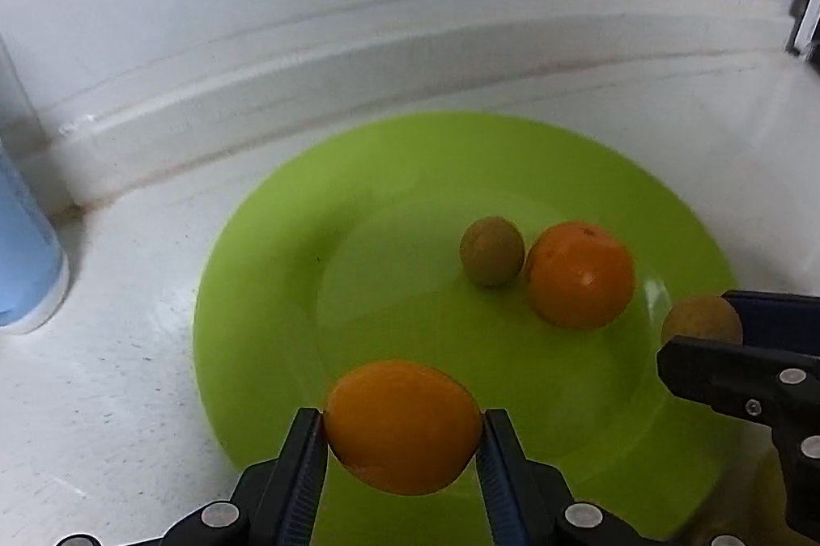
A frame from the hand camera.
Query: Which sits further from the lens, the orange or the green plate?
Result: green plate
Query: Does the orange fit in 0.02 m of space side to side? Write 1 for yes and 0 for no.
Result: 0
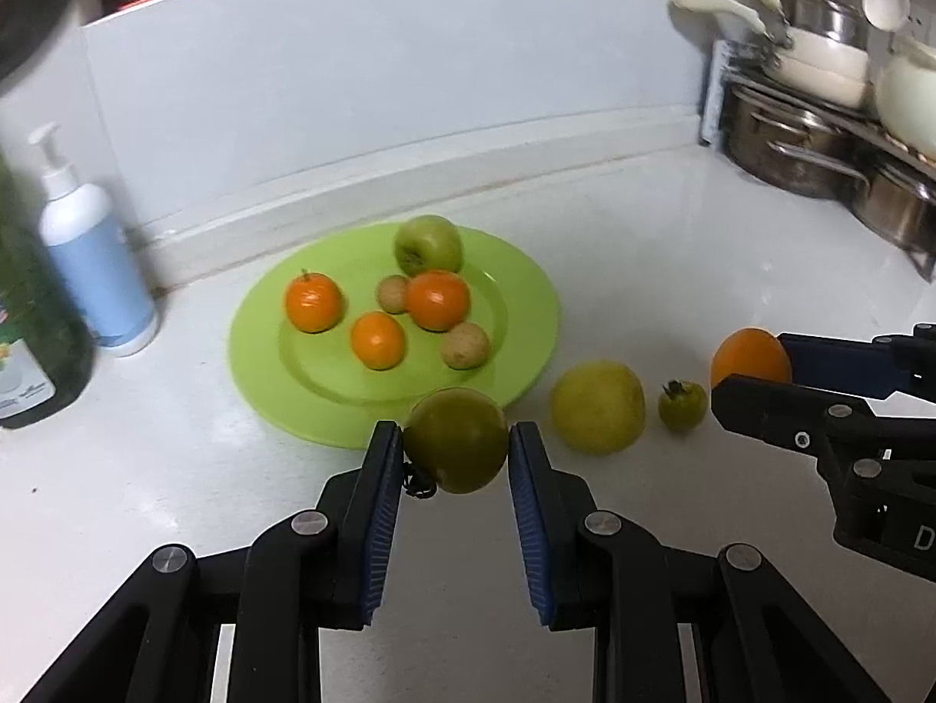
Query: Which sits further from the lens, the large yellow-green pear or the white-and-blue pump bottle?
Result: white-and-blue pump bottle
